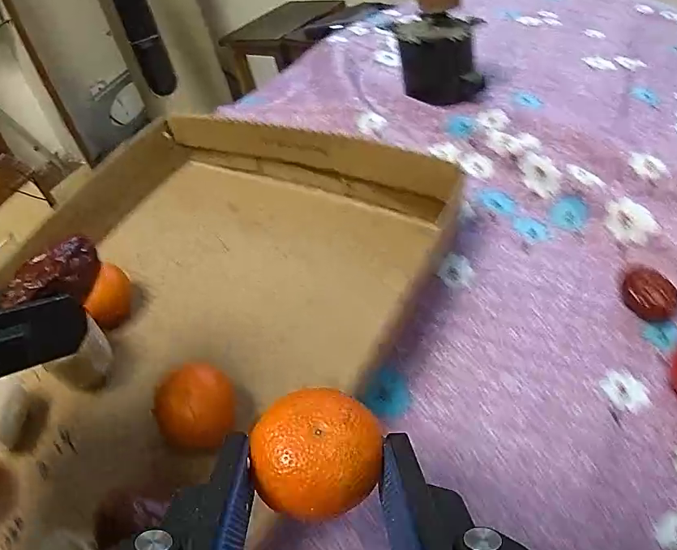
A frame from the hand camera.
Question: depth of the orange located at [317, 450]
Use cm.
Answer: about 10.3 centimeters

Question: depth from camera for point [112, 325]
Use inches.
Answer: about 9.3 inches

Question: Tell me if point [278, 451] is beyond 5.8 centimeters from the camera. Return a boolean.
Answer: true

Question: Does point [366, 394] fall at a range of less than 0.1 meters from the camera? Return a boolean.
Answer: false

